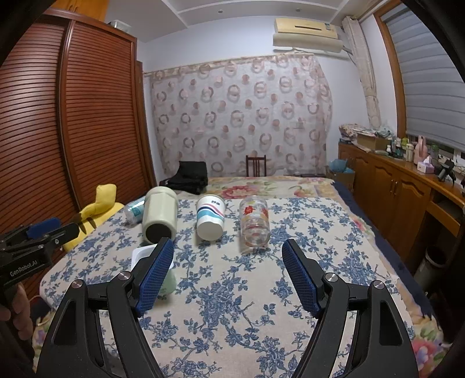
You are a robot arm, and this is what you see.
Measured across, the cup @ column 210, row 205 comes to 5 centimeters.
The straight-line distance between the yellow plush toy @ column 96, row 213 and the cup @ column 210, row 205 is 62 centimeters.
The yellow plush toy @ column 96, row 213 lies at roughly 64 centimeters from the camera.
